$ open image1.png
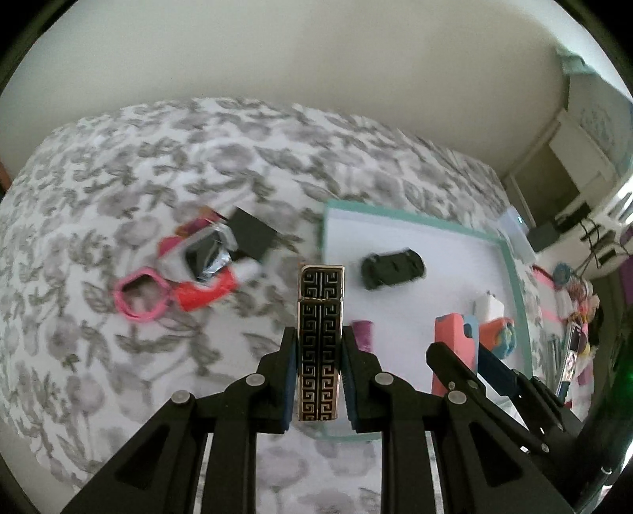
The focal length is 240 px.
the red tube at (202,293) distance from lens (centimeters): 17.3
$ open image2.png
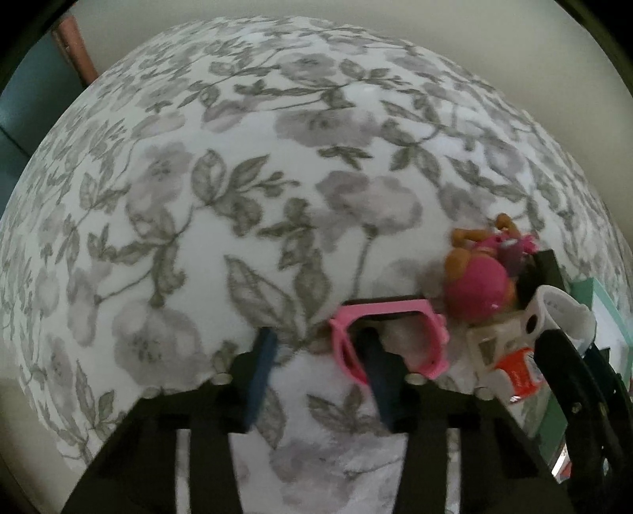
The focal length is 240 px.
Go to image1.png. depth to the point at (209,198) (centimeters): 25.9
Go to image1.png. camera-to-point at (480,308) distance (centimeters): 24.6
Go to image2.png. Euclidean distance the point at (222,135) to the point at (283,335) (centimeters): 14.9
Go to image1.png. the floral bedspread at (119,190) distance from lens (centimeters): 24.2
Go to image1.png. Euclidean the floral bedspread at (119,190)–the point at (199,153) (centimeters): 13.0
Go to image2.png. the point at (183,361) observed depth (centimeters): 11.7
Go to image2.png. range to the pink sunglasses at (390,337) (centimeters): 12.4
